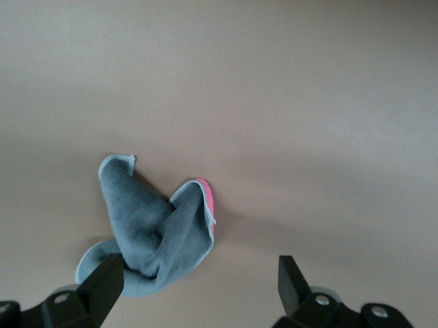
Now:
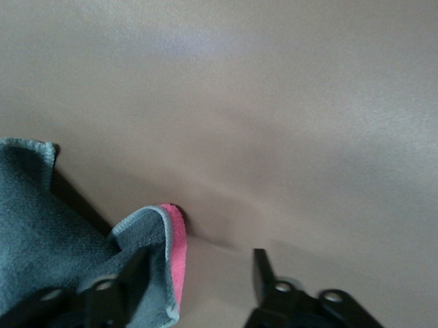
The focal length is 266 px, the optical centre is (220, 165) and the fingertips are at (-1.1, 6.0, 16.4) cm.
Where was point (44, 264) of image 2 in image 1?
[143, 216]
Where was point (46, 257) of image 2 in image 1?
[144, 212]
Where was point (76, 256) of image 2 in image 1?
[156, 212]
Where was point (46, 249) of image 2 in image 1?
[143, 207]
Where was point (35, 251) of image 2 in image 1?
[139, 208]
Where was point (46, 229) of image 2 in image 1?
[142, 197]
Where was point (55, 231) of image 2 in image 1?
[145, 198]
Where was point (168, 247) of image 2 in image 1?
[204, 199]
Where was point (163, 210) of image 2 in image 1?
[198, 181]
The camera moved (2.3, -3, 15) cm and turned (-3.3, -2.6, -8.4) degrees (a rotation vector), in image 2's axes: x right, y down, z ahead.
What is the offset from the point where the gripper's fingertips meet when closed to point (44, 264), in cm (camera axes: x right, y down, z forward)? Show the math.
In image 1: (143, 216)
Lens distortion: small
Corrected for the turn = (143, 216) rotated by (3.3, 2.6, 8.4) degrees = (151, 189)
Parallax in x = 151 − 44 = 107 px
Pixels from centre = 151 − 220 = -69 px
Depth = (focal length × move right − pixels from centre × move ahead) / parallax = (266 × 2.3 − (-69) × 15) / 107 = (611.8 − (-1035)) / 107 = 1646.8 / 107 = 15.4 cm
Right of the camera ≈ -10.3 cm
Down from the camera ≈ 5.9 cm
From the fingertips = (right, down, depth) − fingertips = (-10.3, 5.9, 15.4) − (-1.1, 6.0, 16.4) = (-9.2, -0.1, -1.0) cm
Is that point where the fingertips would close? no
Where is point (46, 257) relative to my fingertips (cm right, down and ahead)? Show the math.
In image 1: (144, 212)
Lens distortion: small
Corrected for the turn = (144, 212) rotated by (3.3, 2.6, 8.4) degrees = (153, 185)
Parallax in x = 153 − 46 = 107 px
Pixels from centre = 153 − 220 = -67 px
Depth = (focal length × move right − pixels from centre × move ahead) / parallax = (266 × 2.3 − (-67) × 15) / 107 = (611.8 − (-1005)) / 107 = 1616.8 / 107 = 15.1 cm
Right of the camera = (x − centre x) × depth / focal length = (46 − 220) × 15.1 / 266 = -9.9 cm
Down from the camera = (y − centre y) × depth / focal length = (257 − 165) × 15.1 / 266 = 5.2 cm
From the fingertips = (right, down, depth) − fingertips = (-9.9, 5.2, 15.1) − (-1.1, 6.0, 16.4) = (-8.8, -0.8, -1.3) cm
Is that point where the fingertips would close? no
